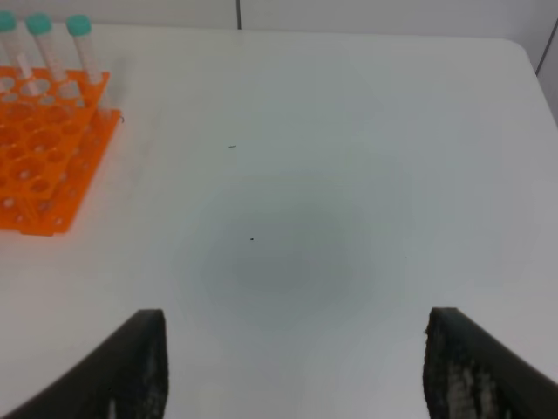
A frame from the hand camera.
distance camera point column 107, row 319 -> 0.110 meters
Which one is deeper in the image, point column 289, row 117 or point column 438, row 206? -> point column 289, row 117
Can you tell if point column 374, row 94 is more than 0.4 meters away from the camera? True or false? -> true
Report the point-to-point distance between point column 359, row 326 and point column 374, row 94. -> 0.294 meters
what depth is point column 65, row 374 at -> 0.092 meters
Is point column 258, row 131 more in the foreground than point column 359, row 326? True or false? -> false
